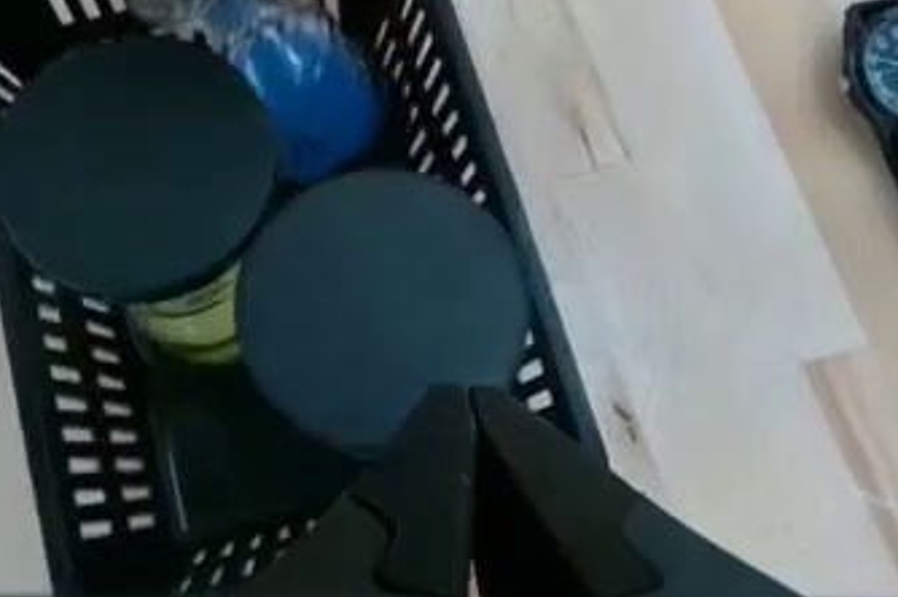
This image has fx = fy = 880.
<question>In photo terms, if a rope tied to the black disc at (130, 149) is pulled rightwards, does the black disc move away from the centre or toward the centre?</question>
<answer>toward the centre</answer>
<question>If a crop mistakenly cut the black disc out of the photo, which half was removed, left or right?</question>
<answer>left</answer>
